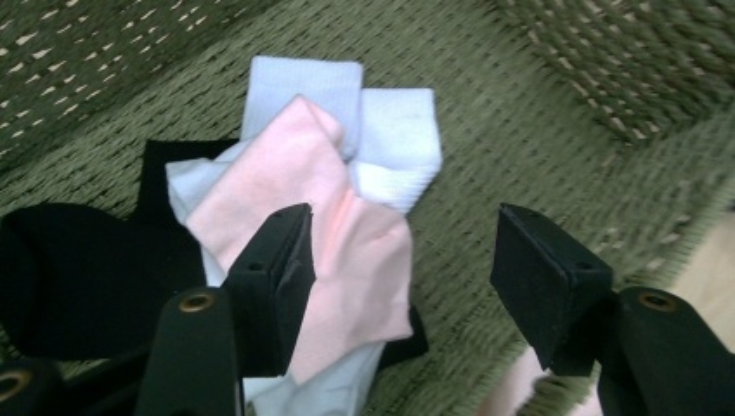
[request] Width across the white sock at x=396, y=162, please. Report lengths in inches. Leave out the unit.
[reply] 2
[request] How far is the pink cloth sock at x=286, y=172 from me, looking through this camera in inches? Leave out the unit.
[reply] 7
